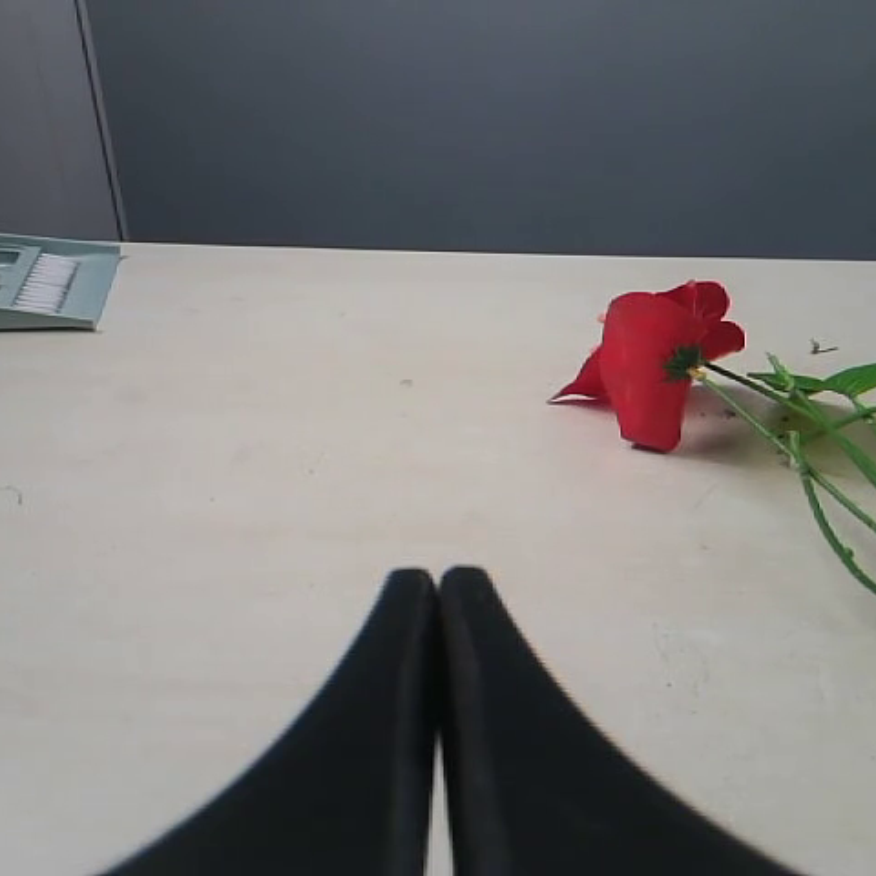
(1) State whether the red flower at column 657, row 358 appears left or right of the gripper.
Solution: right
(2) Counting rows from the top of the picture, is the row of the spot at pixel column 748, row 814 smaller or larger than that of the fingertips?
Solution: larger
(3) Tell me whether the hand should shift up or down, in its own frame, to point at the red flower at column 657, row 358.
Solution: down
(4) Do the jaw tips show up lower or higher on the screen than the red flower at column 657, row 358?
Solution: lower
